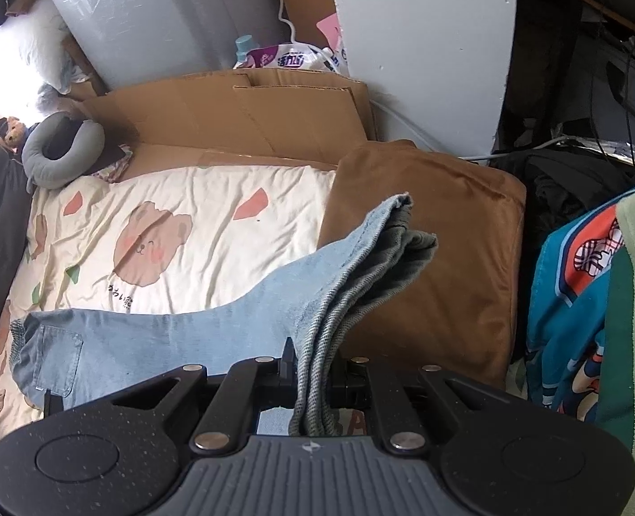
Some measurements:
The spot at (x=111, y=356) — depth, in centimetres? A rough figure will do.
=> 52 cm
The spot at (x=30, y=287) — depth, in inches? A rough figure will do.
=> 27 in
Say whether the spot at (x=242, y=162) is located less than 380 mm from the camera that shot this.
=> no
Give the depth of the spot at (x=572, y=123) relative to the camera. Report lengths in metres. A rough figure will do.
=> 0.48 m
